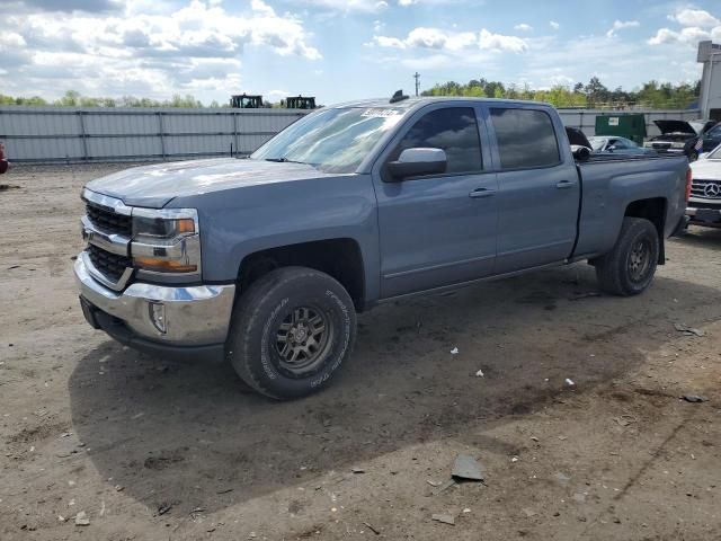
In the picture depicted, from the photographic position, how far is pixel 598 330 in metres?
5.47

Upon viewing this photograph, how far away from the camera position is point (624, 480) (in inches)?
124

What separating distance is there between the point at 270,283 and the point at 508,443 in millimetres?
1724

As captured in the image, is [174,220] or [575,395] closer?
[174,220]

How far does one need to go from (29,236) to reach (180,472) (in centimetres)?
778

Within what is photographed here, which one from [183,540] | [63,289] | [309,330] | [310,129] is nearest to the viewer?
[183,540]

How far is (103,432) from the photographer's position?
11.9 feet

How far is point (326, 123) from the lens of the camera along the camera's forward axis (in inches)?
196

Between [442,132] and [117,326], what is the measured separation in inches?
107

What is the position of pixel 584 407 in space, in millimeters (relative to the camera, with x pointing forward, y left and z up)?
(3988, -1481, -906)

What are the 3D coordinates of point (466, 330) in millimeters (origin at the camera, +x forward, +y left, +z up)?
(5453, -964, -546)

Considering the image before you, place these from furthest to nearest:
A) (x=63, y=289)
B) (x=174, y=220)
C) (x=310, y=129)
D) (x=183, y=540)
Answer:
(x=63, y=289) → (x=310, y=129) → (x=174, y=220) → (x=183, y=540)

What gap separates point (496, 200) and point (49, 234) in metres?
7.75

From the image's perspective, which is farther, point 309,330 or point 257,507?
point 309,330

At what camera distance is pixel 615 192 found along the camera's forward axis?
5906mm

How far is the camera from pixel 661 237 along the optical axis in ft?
22.1

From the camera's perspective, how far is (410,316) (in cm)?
587

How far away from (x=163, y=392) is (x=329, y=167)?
1.95 meters

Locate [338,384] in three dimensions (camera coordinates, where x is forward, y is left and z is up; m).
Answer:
(4.31, 0.16, -0.82)

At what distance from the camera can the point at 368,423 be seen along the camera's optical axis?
12.3 ft

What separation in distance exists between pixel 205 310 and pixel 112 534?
125cm

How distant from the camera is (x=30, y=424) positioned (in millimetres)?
3703

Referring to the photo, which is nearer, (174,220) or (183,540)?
(183,540)
